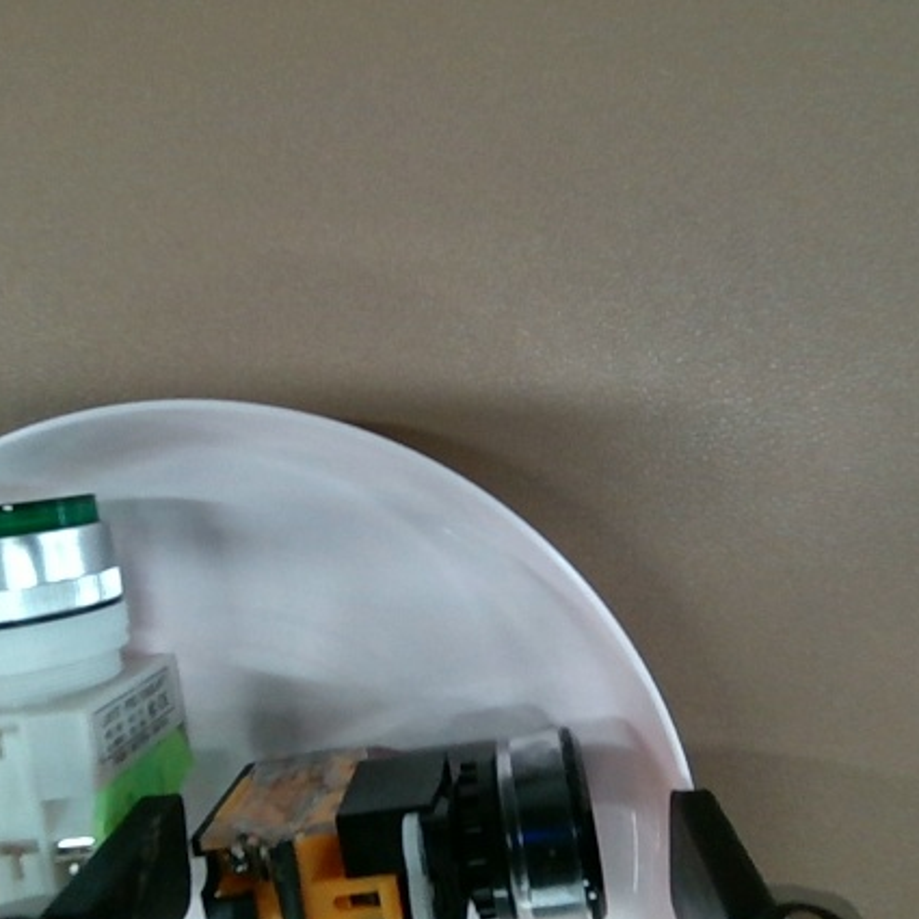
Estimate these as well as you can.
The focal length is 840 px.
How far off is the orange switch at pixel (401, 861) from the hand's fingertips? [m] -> 0.025 m
